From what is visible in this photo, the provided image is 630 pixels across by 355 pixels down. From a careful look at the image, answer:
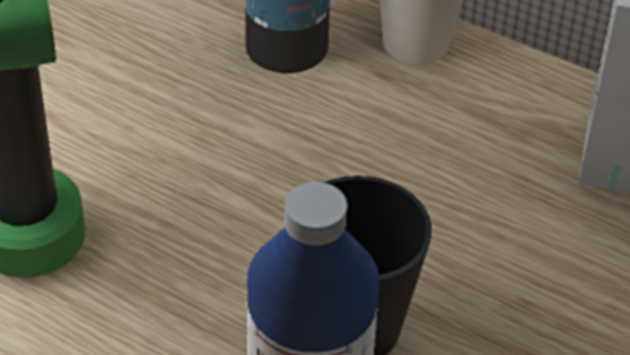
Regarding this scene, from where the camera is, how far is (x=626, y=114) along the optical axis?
0.962m

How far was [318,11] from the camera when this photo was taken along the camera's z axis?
1.053 metres

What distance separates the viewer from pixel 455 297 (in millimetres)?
946

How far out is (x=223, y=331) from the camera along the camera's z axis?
3.026 ft

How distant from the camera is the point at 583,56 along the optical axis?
143.2 cm
